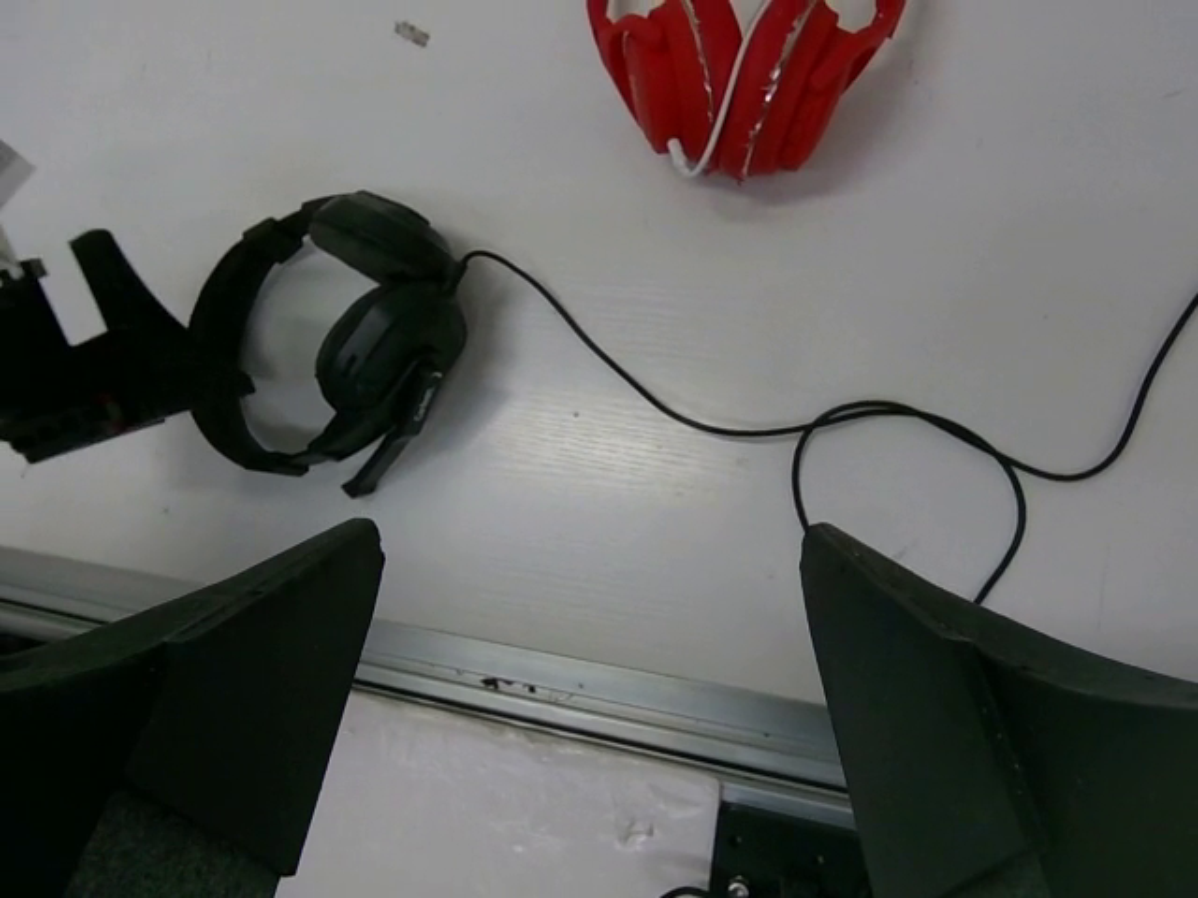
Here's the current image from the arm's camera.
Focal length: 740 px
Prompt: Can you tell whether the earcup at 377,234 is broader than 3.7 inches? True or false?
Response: False.

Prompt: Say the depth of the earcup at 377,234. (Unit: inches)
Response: 15.6 inches.

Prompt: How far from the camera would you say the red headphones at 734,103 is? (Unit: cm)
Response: 34.6 centimetres.

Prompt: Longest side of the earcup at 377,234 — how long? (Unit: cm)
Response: 8.2 centimetres.

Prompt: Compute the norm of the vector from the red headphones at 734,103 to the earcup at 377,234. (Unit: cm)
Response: 19.8 centimetres.

